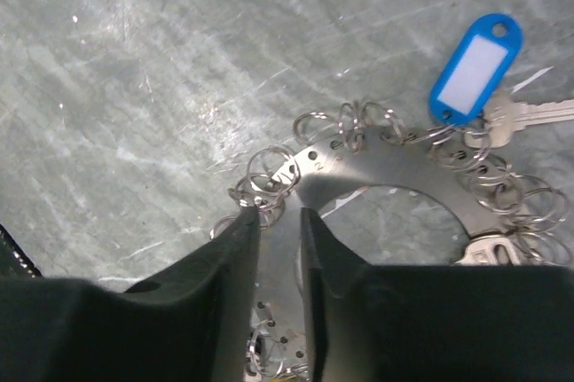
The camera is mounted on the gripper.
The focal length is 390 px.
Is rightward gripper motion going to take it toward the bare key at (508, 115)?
Yep.
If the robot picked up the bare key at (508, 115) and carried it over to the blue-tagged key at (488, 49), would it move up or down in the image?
up
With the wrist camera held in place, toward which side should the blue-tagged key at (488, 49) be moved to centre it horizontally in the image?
left
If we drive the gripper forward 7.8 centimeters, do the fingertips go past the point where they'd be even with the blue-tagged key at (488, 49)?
Yep.
